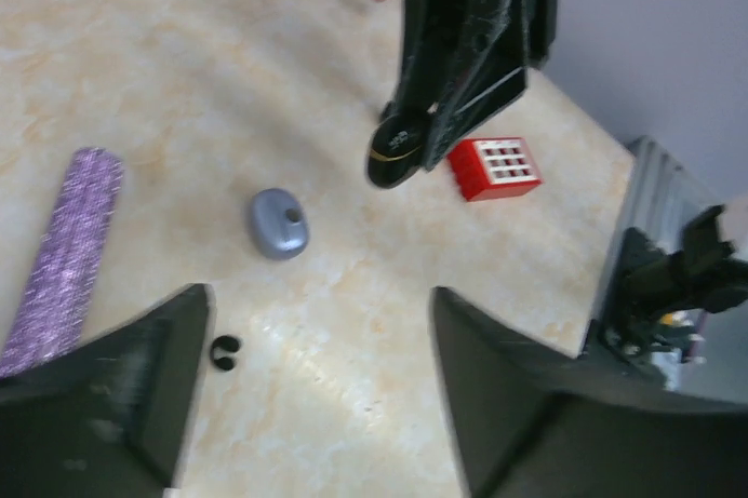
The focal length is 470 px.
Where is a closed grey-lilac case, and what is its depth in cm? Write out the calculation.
Position in the image: (278, 224)
Edges: (263, 190), (290, 258)
Apparent span = sqrt((290 - 263)^2 + (258 - 190)^2) = 73 px
True span ≈ 6.3 cm
Distance from the camera = focal length * true span / apparent span = 470 * 6.3 / 73 = 40.6 cm
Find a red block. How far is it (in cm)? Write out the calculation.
Position in the image: (497, 166)
Edges: (490, 138), (497, 198)
Apparent span = sqrt((497 - 490)^2 + (198 - 138)^2) = 60 px
True span ≈ 7.0 cm
Distance from the camera = focal length * true span / apparent span = 470 * 7.0 / 60 = 54.8 cm
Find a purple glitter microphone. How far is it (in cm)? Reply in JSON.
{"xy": [62, 266], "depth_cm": 30.3}
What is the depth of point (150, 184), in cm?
39.1
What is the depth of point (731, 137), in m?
0.69
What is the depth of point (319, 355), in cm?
38.9
